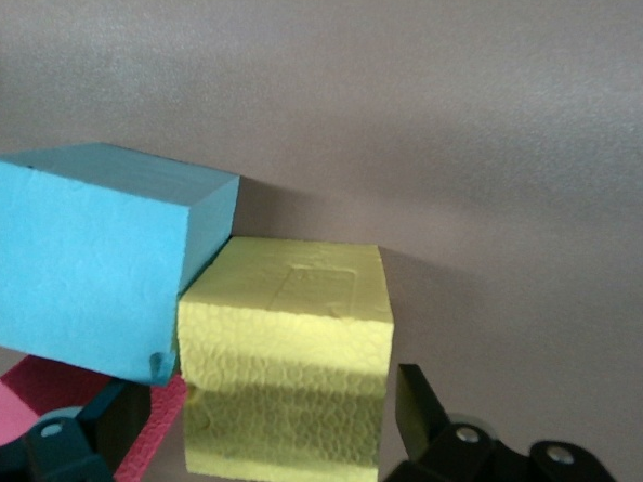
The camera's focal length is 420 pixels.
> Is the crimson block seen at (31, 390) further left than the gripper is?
yes
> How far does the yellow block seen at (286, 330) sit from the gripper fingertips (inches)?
Distance from the fingertips to the yellow block seen at (286, 330): 2.5 in.
